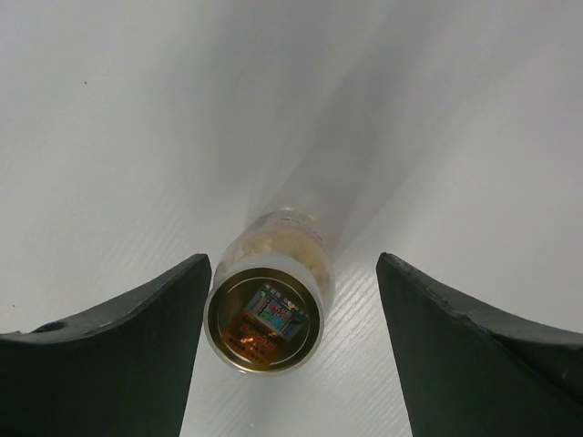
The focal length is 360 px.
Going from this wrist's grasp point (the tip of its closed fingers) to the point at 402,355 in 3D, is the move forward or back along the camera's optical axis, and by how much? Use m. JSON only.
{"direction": "back", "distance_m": 0.032}

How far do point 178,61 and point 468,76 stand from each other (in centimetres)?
16.0

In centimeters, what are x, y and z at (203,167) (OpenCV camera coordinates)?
(-5.3, -3.1, 20.5)

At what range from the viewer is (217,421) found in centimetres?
22.7

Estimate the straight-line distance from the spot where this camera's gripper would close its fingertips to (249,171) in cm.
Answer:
7.5

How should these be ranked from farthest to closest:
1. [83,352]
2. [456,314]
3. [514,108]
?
[514,108]
[456,314]
[83,352]

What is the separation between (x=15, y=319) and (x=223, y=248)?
5.65 inches

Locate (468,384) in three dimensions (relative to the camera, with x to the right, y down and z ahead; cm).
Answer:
(3.6, 3.4, 7.3)

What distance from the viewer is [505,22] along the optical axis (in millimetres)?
188

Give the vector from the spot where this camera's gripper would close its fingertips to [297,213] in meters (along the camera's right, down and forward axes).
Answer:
(0.002, -0.021, 0.057)

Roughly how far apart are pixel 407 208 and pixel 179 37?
0.159 meters

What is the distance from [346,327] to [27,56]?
241 millimetres

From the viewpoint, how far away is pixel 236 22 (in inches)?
7.60

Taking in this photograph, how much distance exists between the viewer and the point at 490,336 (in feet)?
0.216

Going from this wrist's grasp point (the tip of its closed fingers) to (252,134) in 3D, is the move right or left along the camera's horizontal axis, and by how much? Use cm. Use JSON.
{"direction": "left", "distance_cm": 2.3}

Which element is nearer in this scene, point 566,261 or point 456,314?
point 456,314

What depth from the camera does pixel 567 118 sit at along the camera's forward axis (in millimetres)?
193

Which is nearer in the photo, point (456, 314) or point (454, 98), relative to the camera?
point (456, 314)

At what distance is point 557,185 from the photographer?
19.8 centimetres

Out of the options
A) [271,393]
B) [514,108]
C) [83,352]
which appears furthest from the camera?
[271,393]

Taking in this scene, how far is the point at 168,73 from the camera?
19.8 cm

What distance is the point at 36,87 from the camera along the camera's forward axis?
0.202 metres

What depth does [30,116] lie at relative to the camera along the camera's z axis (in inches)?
8.05

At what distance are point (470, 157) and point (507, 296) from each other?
0.085 m

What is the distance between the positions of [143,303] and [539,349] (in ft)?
0.276

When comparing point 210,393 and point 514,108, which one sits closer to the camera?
point 514,108

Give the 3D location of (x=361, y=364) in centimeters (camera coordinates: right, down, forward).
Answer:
(4.0, 8.8, 21.7)
